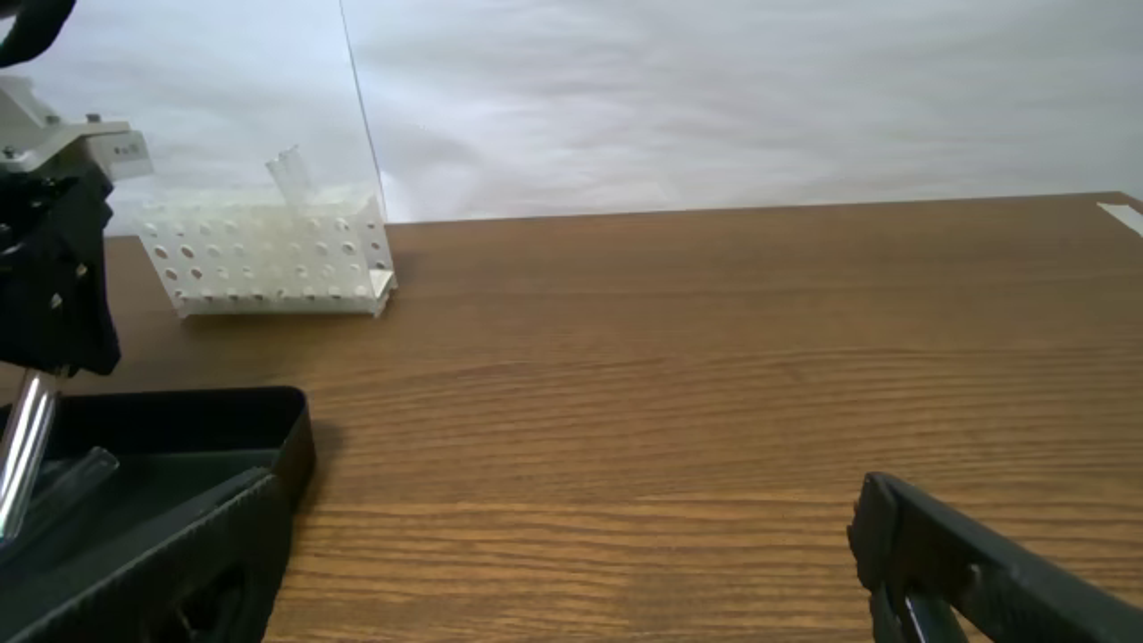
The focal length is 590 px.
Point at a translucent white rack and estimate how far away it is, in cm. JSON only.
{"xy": [252, 256], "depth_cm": 45.6}
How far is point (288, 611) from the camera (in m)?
0.26
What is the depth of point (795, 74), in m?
0.55
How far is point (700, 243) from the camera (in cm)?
55.4
